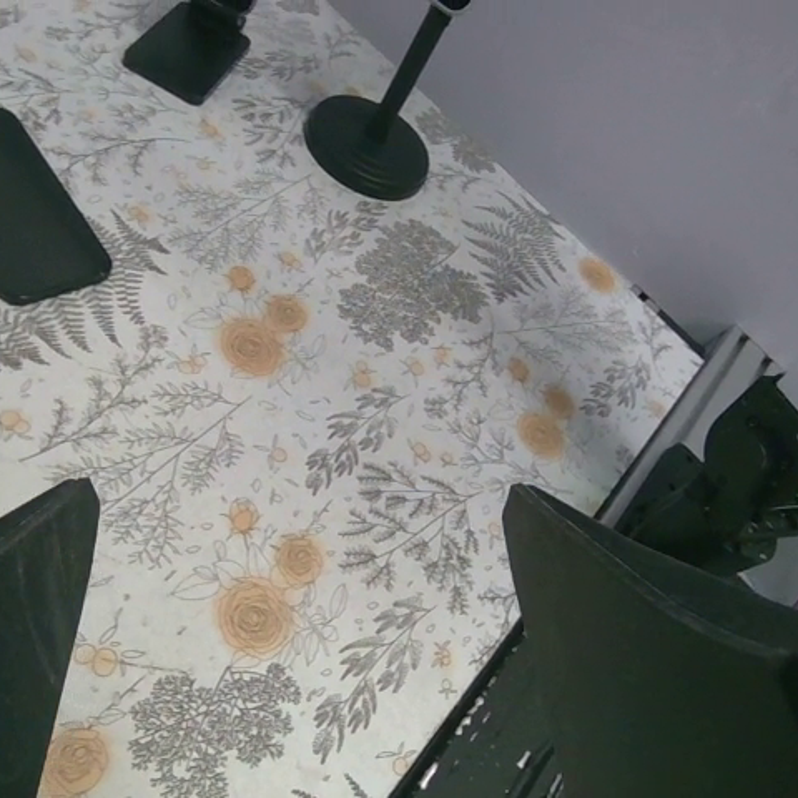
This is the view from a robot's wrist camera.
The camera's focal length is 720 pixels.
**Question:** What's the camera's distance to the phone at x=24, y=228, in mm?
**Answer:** 430

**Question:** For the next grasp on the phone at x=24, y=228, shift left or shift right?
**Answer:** left

